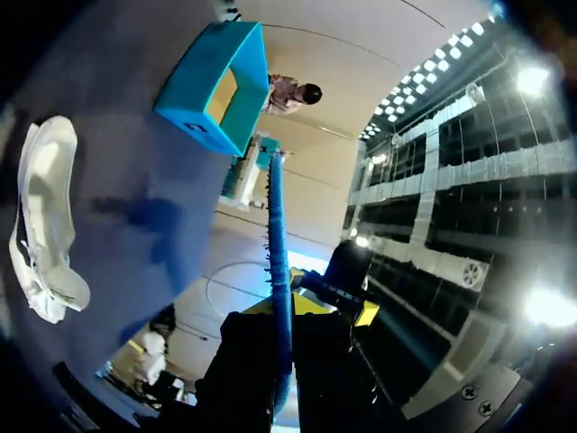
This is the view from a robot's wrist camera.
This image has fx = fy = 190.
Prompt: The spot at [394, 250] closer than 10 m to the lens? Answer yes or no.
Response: Yes.

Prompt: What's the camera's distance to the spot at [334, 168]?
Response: 2.45 m.

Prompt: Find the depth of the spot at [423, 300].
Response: 3.26 m.

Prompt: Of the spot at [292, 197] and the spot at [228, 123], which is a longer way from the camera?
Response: The spot at [292, 197].

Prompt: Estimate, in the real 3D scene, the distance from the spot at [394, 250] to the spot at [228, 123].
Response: 5.29 m.

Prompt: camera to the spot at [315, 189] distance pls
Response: 2.38 m.

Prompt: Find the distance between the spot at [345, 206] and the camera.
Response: 2.40 m.

